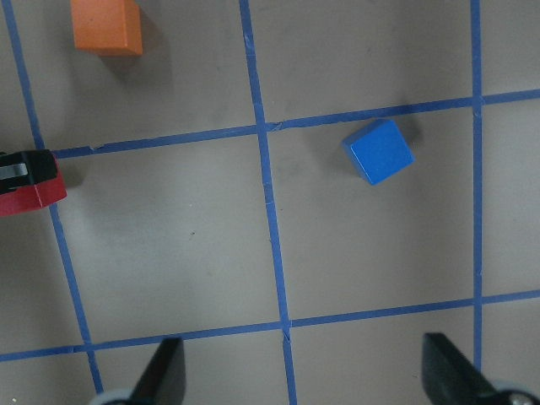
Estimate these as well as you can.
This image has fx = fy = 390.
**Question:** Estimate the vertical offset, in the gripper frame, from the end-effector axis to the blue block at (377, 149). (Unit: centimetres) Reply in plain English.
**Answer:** It's 8.4 cm up.

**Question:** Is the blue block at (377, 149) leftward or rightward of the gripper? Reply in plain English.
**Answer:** Easy: right.

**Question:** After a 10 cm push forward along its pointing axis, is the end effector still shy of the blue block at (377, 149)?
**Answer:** yep

